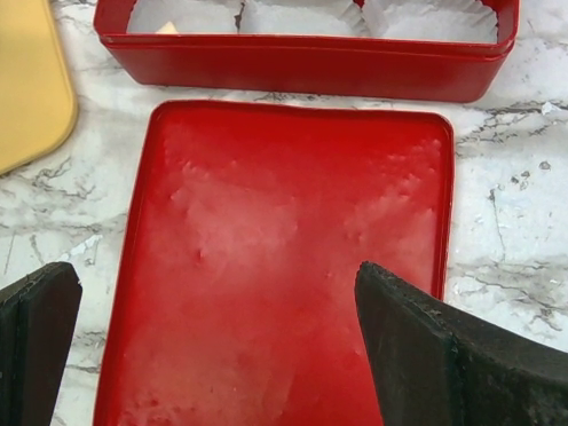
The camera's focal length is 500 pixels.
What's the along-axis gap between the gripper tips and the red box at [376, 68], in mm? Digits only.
170
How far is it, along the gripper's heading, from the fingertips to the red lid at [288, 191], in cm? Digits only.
13.8
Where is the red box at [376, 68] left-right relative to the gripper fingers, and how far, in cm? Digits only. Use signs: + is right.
9.0
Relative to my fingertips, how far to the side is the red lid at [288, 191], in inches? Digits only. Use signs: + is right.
1.7
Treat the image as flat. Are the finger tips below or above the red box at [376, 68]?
below
